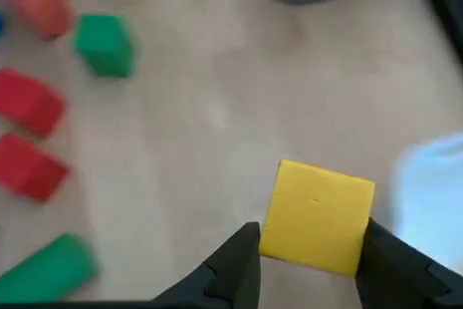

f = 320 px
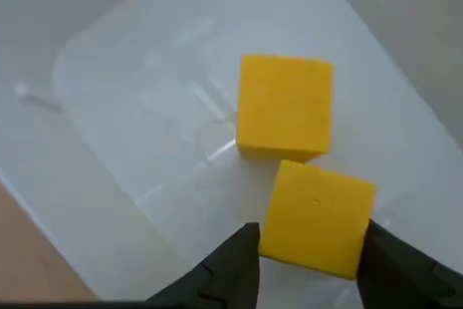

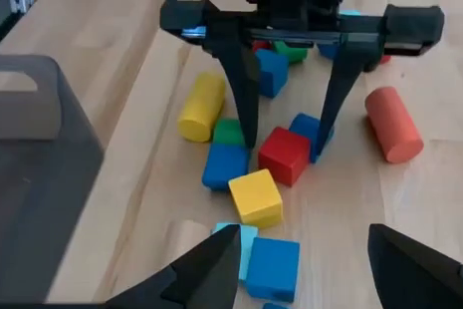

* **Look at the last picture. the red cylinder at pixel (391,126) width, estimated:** 3.0 centimeters.
